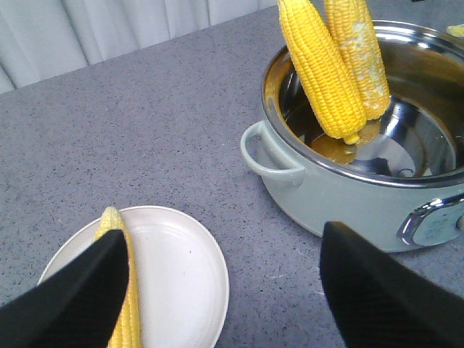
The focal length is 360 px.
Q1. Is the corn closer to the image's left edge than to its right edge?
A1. No.

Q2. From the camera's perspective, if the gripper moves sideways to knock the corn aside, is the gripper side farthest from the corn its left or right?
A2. Left.

